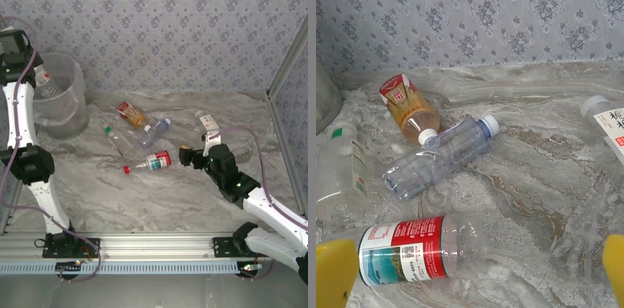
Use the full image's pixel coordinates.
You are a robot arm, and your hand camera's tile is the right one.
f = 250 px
1. Left or right: where is the red-label bottle at (409, 247) relative to the jaws? Reply in plain English.
Compared with the jaws, the red-label bottle at (409, 247) is off to the left.
2. how far forward along the approach axis is the red-label bottle at (409, 247) relative to the finger tips
Give it in centimetres. Reply in plain English.
Ignoring sideways offset, the red-label bottle at (409, 247) is ahead of the fingertips along the gripper's pointing direction by 11.8 cm.
